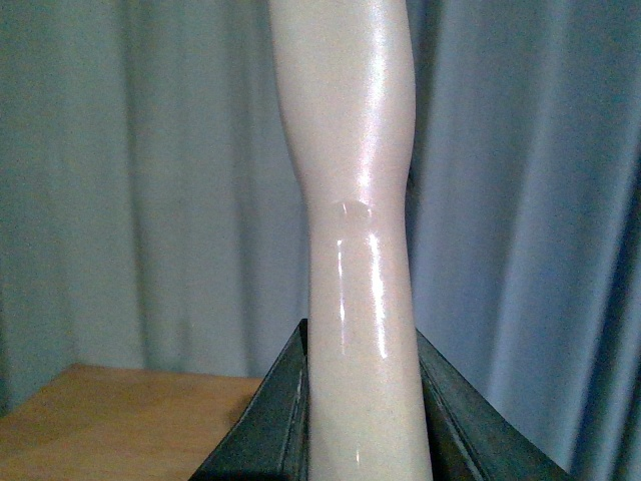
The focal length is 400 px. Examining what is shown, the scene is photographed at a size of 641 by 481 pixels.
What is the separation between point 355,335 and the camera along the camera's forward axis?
7.9cm

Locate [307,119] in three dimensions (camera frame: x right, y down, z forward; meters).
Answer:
(-0.003, -0.031, 0.098)

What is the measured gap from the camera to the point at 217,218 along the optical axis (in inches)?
24.96

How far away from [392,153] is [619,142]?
25.43 inches

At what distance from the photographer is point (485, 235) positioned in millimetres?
639

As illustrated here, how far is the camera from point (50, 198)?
61.8cm

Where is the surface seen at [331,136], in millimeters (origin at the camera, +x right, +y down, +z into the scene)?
(2, -26, 94)

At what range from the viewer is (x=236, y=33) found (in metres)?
0.570

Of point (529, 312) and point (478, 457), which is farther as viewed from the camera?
point (529, 312)

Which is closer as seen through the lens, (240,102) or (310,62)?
(310,62)

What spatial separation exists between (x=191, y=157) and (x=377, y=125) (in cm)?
56.6

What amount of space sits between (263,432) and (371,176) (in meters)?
0.057

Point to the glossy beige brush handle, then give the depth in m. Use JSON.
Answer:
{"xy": [350, 199], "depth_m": 0.090}

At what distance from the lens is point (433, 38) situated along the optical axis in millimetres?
565

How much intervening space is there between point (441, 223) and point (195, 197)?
390 millimetres

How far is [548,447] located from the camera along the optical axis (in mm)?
734

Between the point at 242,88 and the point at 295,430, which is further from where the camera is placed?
the point at 242,88

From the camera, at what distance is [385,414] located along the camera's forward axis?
7.4 centimetres
